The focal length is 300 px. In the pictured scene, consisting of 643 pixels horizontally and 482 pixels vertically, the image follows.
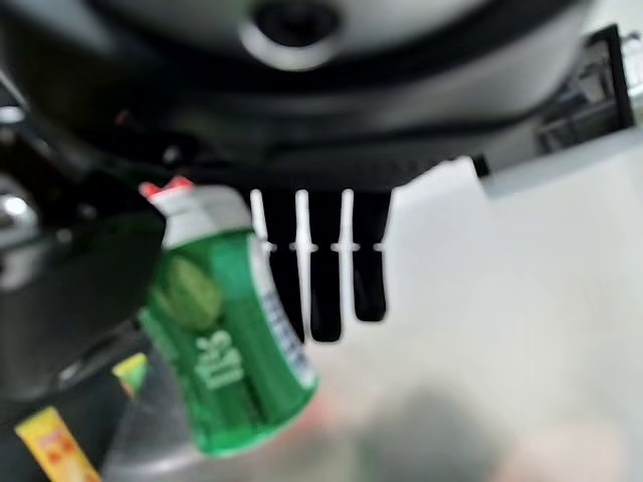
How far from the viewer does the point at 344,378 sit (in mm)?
144

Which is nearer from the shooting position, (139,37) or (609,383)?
(139,37)

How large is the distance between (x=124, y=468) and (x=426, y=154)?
19.6cm

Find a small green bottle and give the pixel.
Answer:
(226, 336)

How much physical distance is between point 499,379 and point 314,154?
4.22 inches

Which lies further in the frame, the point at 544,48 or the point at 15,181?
the point at 15,181

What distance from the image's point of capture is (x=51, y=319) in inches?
3.17

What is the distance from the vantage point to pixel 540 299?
0.423 ft

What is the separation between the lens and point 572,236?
5.86 inches

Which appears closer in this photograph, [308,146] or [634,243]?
[308,146]

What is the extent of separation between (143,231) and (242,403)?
0.078m

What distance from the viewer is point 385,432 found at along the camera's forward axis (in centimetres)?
11.5

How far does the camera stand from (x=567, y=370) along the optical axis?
0.248 ft

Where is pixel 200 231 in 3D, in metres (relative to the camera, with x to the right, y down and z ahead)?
(-0.045, -0.008, 0.116)

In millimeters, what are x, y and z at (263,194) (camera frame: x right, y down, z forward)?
(-22, -23, 122)

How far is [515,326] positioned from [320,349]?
9.3cm

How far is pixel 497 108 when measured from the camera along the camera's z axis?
5.3 cm

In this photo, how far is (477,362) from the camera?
0.394ft
